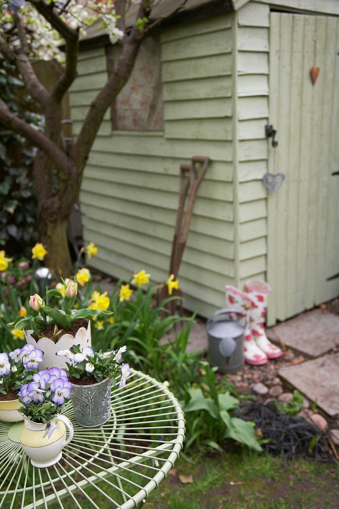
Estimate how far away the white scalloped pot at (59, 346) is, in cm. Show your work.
Edge pixels: (26, 342), (91, 332)
Physical size ≈ 21.8 cm
Size in the image = sqrt((91 - 26)^2 + (342 - 332)^2) = 66 px
Focal length ≈ 480 px
Distance = focal length * physical size / size in the image = 480 * 21.8 / 66 = 158.5 cm
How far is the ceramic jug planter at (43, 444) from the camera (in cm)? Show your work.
Edge pixels: (20, 437), (73, 437)
Physical size ≈ 14.8 cm
Size in the image = 73 - 20 = 53 px
Distance = focal length * physical size / size in the image = 480 * 14.8 / 53 = 134.0 cm
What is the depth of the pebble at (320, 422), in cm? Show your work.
Edge pixels: (311, 414), (327, 428)
Physical size ≈ 11.3 cm
Size in the image = sqrt((327 - 311)^2 + (428 - 414)^2) = 21 px
Distance = focal length * physical size / size in the image = 480 * 11.3 / 21 = 258.3 cm
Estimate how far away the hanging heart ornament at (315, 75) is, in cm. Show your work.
Edge pixels: (317, 66), (312, 84)
Physical size ≈ 13.4 cm
Size in the image = sqrt((317 - 312)^2 + (84 - 66)^2) = 19 px
Distance = focal length * physical size / size in the image = 480 * 13.4 / 19 = 338.5 cm
